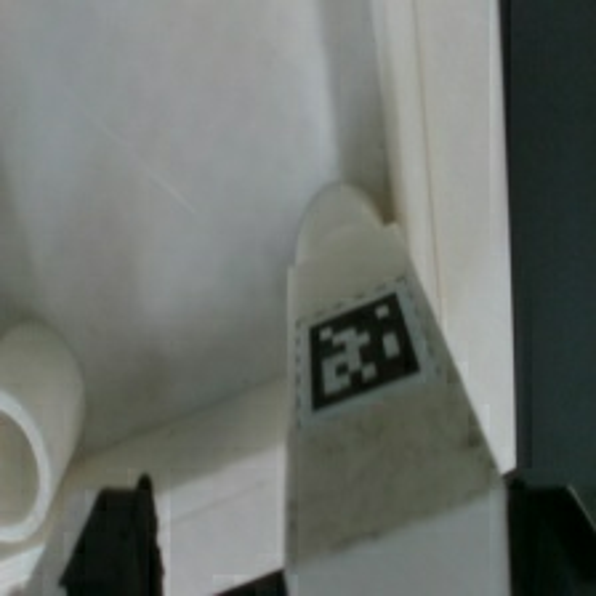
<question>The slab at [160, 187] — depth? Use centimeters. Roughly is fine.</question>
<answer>14cm</answer>
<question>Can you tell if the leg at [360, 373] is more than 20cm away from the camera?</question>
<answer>No</answer>
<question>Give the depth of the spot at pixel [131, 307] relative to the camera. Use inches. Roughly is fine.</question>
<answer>6in</answer>
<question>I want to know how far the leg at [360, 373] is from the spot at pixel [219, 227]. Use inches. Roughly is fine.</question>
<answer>3in</answer>
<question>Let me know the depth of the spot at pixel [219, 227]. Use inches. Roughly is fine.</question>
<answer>6in</answer>
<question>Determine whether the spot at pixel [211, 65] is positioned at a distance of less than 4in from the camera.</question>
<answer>No</answer>
